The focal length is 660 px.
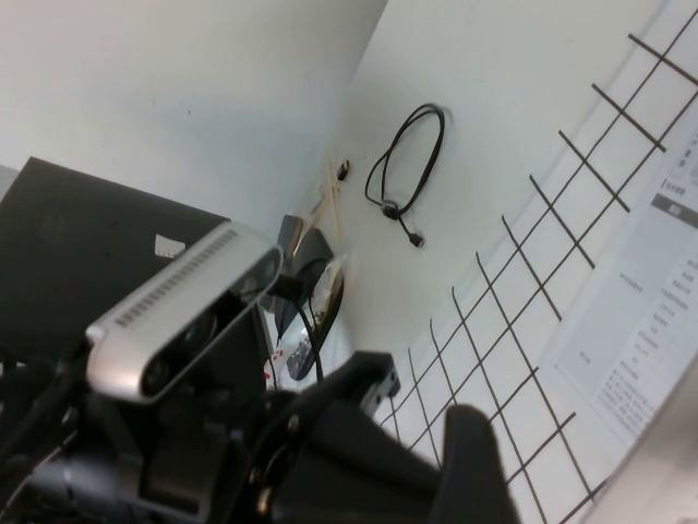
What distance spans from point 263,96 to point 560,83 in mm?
929

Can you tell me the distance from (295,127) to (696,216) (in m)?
1.148

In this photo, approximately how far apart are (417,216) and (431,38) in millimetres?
270

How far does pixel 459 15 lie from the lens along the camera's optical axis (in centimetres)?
79.5

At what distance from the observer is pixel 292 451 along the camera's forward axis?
8.94 inches

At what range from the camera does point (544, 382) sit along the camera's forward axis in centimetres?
45.6

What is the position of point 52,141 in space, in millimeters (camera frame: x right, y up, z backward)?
(-612, 281, -1390)

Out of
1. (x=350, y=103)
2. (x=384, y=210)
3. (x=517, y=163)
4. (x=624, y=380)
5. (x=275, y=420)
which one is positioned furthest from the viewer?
(x=350, y=103)

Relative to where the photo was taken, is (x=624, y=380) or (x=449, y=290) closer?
(x=624, y=380)

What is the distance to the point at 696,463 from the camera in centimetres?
33.0

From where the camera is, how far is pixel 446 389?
57.5 cm

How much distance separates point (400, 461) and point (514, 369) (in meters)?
0.302

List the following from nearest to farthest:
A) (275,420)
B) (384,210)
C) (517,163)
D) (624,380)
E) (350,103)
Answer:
(275,420), (624,380), (517,163), (384,210), (350,103)

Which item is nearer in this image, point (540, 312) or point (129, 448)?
point (129, 448)

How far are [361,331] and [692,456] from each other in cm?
48.8

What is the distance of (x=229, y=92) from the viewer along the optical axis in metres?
1.369

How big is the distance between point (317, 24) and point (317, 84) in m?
0.123

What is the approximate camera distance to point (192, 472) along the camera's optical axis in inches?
8.69

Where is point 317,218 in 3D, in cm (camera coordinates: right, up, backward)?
(-4.9, 9.7, -111.4)

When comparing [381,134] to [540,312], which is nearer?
[540,312]

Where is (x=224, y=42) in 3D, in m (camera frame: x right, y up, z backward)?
(-0.240, 0.458, -1.302)

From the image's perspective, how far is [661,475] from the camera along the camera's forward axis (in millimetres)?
346

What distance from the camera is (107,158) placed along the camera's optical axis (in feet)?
4.702
